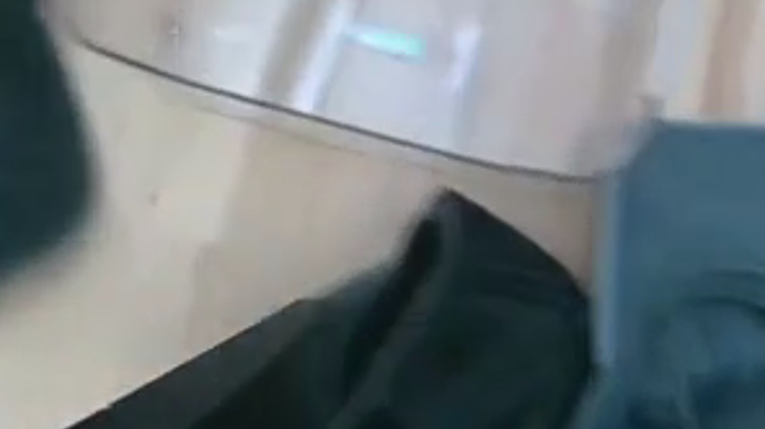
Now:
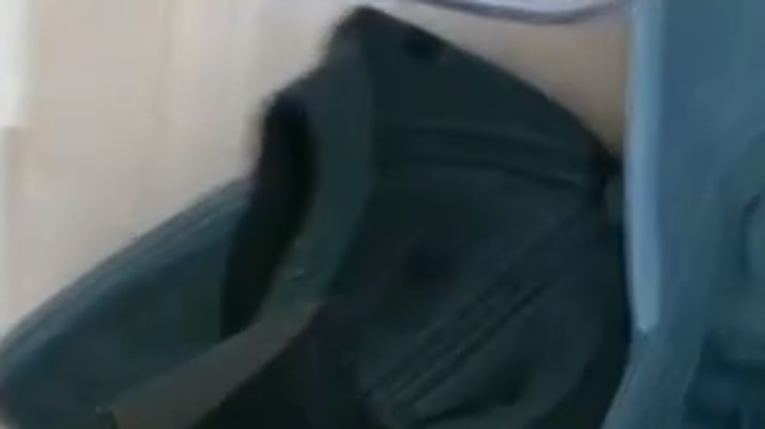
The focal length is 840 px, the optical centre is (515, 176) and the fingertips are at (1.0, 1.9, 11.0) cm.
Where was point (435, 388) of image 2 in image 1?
out of view
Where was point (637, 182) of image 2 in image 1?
[603, 294]
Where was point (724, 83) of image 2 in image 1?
[651, 252]
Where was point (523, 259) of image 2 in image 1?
[524, 349]
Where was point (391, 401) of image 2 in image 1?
out of view
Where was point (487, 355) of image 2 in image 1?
[494, 411]
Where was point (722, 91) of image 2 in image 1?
[649, 249]
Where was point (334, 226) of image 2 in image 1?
[416, 315]
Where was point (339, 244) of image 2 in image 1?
[414, 337]
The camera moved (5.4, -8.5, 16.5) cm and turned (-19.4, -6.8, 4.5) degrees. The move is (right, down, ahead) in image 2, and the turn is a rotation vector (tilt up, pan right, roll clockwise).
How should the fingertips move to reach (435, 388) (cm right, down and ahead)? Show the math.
In image 1: out of view, so can't triangulate
Depth ≈ 26.0 cm
Right of the camera = (x − centre x) × depth ÷ focal length = (435 − 515) × 26.0 ÷ 840 = -2.5 cm
Down from the camera = (y − centre y) × depth ÷ focal length = (388 − 176) × 26.0 ÷ 840 = 6.6 cm
From the fingertips = (right, down, depth) − fingertips = (-2.5, 6.6, 26.0) − (1.0, 1.9, 11.0) = (-3.5, 4.7, 15.0) cm
If I closed now, would that point be between the fingertips? no
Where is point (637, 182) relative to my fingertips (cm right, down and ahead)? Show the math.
In image 1: (603, 294)
Lens distortion: small
With the camera's turn undone = (603, 294) rotated by (19.4, 6.8, -4.5) degrees = (706, -6)
Parallax in y = -6 − 182 = -188 px
Pixels from centre = -6 − 176 = -182 px
Depth = (focal length × move down − pixels from centre × move ahead) ÷ parallax = (840 × (-8.5) − (-182) × 16.5) ÷ (-188) = (-7140 − (-3003)) ÷ (-188) = -4137 ÷ (-188) = 22.0 cm
Right of the camera = (x − centre x) × depth ÷ focal length = (637 − 515) × 22.0 ÷ 840 = 3.2 cm
Down from the camera = (y − centre y) × depth ÷ focal length = (182 − 176) × 22.0 ÷ 840 = 0.2 cm
From the fingertips = (right, down, depth) − fingertips = (3.2, 0.2, 22.0) − (1.0, 1.9, 11.0) = (2.2, -1.7, 11.0) cm
If I closed now, would that point be between the fingertips? no
